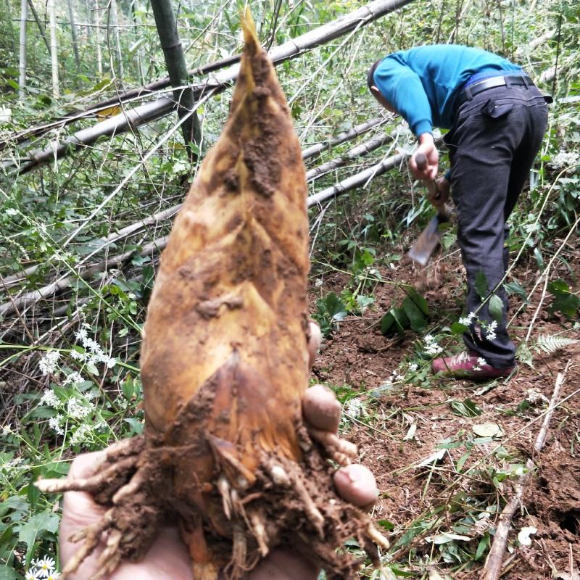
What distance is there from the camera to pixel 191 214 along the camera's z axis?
3.50 feet

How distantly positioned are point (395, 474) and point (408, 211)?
2.43 metres

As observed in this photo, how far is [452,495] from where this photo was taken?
1.71m

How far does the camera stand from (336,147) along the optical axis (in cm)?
395

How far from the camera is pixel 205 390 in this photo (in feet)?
3.02

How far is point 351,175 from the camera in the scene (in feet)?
12.7

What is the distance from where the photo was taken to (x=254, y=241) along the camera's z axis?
40.1 inches

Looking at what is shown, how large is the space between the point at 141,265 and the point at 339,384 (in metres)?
1.30

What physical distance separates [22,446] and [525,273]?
10.2ft

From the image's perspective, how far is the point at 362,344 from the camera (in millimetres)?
2969

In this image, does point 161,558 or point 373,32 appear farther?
point 373,32

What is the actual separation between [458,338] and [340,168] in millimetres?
1567

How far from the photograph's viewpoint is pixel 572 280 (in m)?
3.01

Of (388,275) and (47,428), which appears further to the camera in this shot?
(388,275)

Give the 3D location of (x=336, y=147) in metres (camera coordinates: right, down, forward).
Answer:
(0.40, -1.21, 3.95)

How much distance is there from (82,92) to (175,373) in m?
2.44

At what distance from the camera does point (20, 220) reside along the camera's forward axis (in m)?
2.29

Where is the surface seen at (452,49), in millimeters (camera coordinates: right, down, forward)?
(979, -1446, 2811)

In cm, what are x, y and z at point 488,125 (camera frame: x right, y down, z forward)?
(110, -91, 259)

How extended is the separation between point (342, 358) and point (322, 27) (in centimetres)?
217

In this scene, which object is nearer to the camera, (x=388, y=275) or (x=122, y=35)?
(x=388, y=275)

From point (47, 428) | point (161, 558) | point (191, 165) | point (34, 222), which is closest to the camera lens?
point (161, 558)

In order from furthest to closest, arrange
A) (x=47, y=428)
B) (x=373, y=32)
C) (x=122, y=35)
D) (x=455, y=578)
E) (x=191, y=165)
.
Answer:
(x=122, y=35) → (x=373, y=32) → (x=191, y=165) → (x=47, y=428) → (x=455, y=578)
